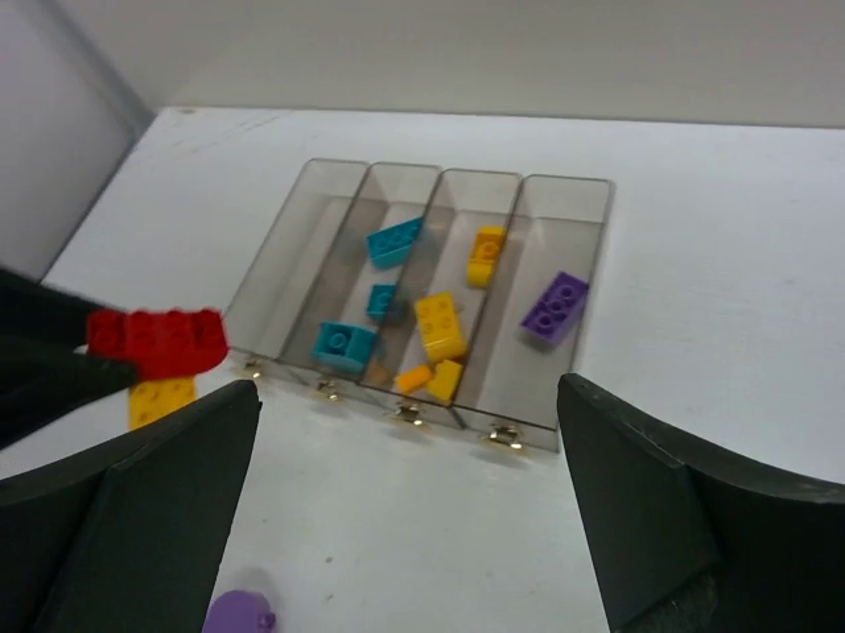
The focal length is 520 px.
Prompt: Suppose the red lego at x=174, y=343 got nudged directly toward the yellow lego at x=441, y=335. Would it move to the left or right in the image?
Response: right

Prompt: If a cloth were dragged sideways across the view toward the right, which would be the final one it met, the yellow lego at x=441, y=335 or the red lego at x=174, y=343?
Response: the yellow lego

